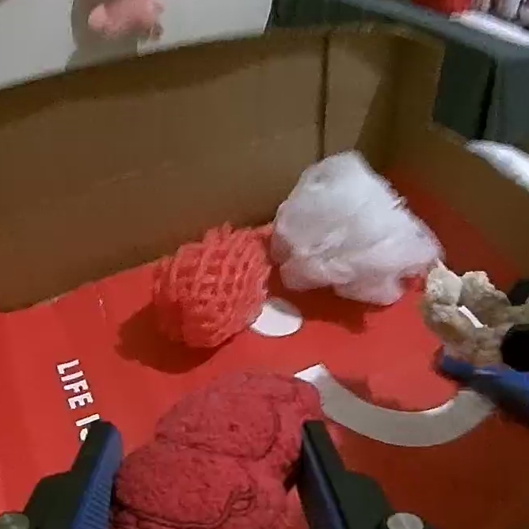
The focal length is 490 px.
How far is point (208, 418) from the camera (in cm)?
10.9
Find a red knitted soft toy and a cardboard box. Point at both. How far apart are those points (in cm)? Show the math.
Red knitted soft toy: pixel (211, 287), depth: about 23.2 cm
Cardboard box: pixel (22, 195), depth: about 24.7 cm
Gap across the image: about 11.6 cm
Depth gap = 24.7 - 23.2 = 1.5 cm
Straight-line distance = sqrt(gap across the image^2 + depth gap^2) = sqrt(11.6^2 + 1.5^2) = 11.7 cm
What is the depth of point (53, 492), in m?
0.09
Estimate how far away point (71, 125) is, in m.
0.23
